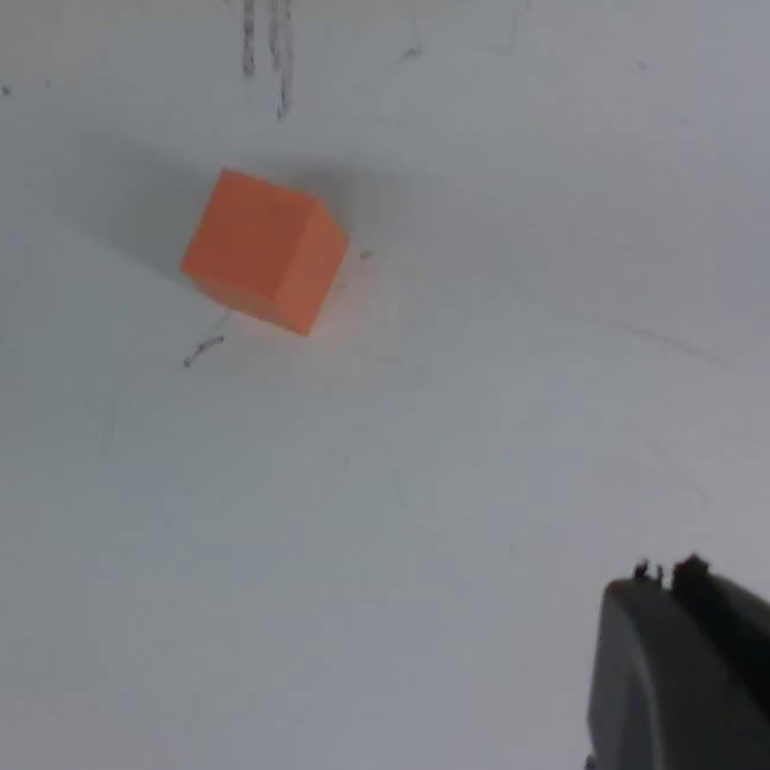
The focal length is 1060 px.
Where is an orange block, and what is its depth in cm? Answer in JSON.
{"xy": [263, 257], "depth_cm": 32.0}
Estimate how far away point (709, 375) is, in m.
0.301
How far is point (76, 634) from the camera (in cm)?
35.0
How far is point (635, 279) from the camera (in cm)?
31.7
